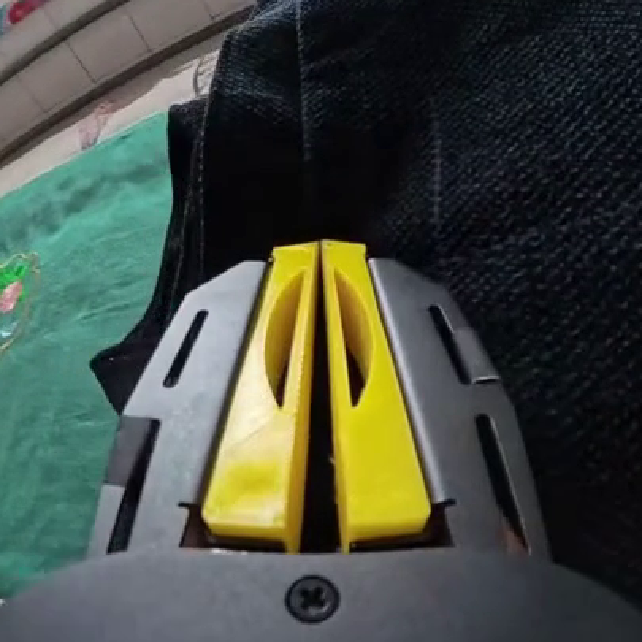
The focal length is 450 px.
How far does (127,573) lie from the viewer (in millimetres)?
51

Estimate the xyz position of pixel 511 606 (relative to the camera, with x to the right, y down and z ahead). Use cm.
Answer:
(2.3, 3.6, 4.7)

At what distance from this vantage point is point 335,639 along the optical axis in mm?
46

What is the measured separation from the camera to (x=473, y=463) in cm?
7.0

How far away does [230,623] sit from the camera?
0.047 metres

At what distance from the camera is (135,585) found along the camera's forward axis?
0.050 metres

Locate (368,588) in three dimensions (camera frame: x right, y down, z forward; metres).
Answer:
(0.006, 0.033, 0.050)

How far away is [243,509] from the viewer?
2.60 inches

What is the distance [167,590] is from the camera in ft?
0.164

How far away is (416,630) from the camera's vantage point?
4.6cm

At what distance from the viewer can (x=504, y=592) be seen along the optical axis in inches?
1.91

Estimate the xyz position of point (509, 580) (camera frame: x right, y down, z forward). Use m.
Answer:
(0.024, 0.034, 0.050)
